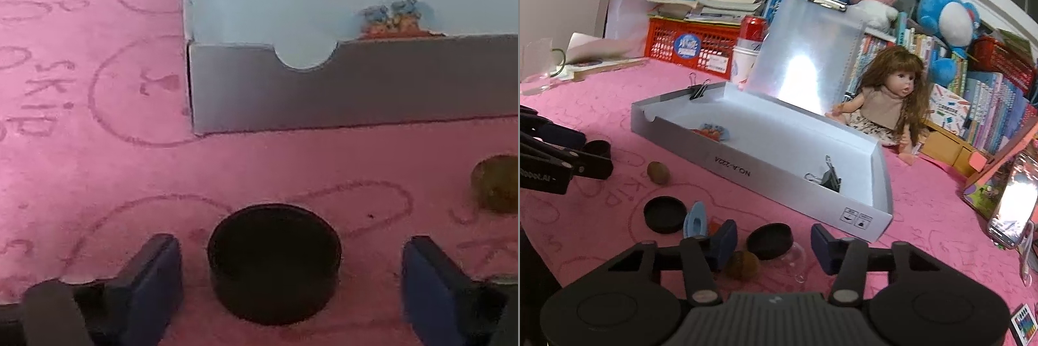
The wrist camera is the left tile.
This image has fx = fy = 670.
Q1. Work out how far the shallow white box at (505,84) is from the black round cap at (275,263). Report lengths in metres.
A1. 0.113 m

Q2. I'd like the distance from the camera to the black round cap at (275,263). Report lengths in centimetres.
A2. 16.6 cm

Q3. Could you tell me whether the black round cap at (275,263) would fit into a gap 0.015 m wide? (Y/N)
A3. N

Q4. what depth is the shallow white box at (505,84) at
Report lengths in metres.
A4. 0.231 m

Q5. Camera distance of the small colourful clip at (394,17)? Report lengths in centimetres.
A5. 28.4 cm

